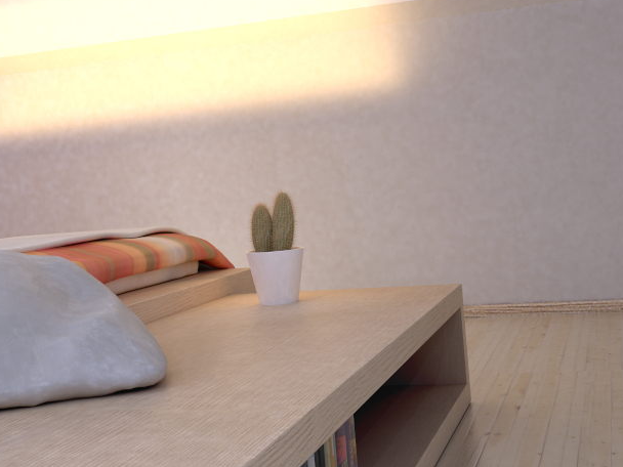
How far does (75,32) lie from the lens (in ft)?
13.4

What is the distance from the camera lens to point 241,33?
12.9 ft

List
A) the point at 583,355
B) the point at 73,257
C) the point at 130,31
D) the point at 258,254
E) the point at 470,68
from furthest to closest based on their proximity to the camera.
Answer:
the point at 130,31 → the point at 470,68 → the point at 583,355 → the point at 258,254 → the point at 73,257

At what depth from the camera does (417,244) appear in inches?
149

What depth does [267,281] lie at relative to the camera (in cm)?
221

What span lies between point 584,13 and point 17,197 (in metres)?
2.71

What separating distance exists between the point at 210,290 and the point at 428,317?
2.38ft

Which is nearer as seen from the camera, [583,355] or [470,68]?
[583,355]

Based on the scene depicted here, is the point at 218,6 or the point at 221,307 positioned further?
the point at 218,6

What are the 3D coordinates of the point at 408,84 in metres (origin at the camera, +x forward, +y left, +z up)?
(3.75, -0.40, 0.62)

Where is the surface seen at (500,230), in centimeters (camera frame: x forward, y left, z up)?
(368, -77, 1)

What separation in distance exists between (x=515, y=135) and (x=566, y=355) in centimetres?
112

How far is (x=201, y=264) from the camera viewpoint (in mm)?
2804

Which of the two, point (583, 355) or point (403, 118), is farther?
point (403, 118)

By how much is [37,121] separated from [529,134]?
2282 mm

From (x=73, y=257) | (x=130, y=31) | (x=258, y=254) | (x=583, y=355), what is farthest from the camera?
(x=130, y=31)

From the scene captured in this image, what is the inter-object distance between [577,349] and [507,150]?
103 cm

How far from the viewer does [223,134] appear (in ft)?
13.2

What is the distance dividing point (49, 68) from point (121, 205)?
741 mm

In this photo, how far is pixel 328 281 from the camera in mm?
3918

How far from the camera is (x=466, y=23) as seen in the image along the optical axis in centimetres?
366

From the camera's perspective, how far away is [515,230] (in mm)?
3658

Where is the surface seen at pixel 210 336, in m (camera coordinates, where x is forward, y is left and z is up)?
(1.82, 0.20, -0.20)
